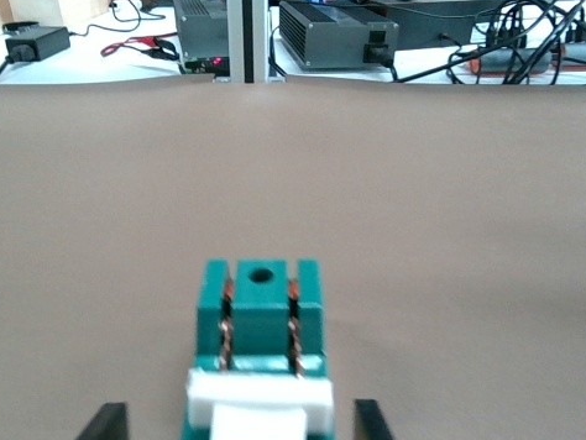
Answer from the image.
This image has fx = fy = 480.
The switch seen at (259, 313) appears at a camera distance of 14.6 cm.
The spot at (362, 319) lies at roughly 21.1 cm from the camera.
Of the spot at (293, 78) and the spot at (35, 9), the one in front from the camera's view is the spot at (293, 78).
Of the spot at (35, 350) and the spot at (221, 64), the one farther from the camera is the spot at (221, 64).
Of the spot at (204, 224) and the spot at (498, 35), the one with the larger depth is the spot at (498, 35).
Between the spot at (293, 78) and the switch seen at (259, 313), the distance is 43.9 cm.
